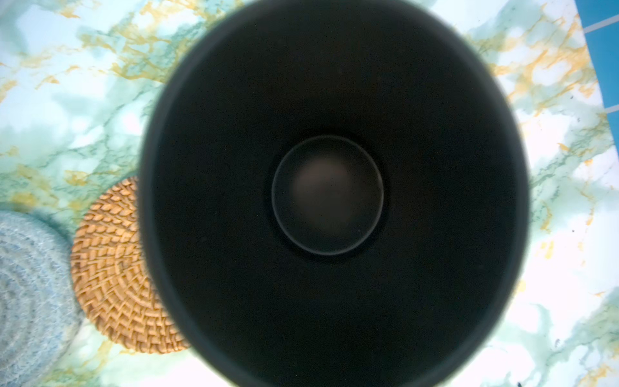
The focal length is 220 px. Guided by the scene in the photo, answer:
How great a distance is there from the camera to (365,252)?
0.125 m

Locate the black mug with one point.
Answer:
[332, 194]

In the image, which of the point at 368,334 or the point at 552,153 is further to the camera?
the point at 552,153

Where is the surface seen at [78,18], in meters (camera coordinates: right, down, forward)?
(-0.161, -0.102, 0.140)

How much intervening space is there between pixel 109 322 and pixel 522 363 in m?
0.276

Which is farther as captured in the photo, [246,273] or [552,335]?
[552,335]

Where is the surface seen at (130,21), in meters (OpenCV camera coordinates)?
(-0.129, -0.102, 0.141)

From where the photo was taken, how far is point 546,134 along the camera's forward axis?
0.156 metres

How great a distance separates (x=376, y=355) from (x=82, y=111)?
0.685 ft

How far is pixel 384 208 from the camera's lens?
13.1 cm

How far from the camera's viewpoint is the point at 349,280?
0.106m

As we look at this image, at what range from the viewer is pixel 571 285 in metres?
0.155

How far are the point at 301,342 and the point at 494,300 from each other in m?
0.056

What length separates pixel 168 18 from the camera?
143 mm

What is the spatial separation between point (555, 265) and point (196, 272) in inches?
8.81

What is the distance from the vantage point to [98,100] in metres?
0.140

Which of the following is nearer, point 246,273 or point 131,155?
point 246,273

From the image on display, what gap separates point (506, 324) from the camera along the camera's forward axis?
0.499ft
